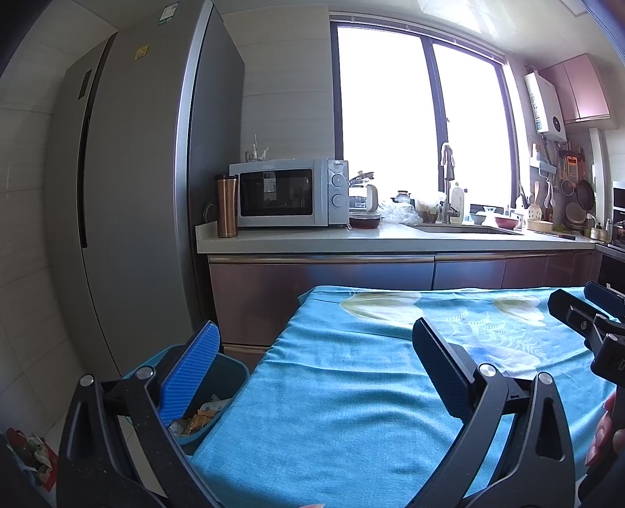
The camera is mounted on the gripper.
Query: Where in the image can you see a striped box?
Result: no striped box in this image
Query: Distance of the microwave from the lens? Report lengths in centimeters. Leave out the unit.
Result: 83.8
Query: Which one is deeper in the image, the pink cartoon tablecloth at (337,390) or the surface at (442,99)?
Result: not in view
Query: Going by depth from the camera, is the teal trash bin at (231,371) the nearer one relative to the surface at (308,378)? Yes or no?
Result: no
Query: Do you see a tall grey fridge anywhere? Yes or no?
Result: yes
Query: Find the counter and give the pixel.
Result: (390,240)
